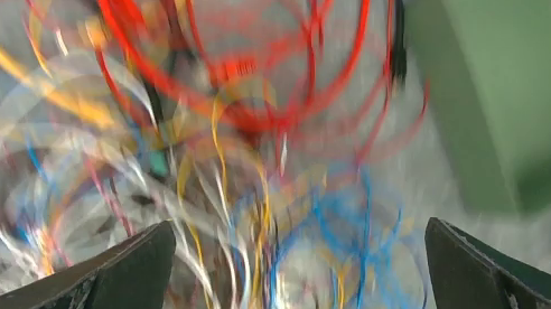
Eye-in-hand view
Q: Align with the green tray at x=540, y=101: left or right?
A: right
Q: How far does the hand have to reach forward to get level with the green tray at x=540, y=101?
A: 23.6cm
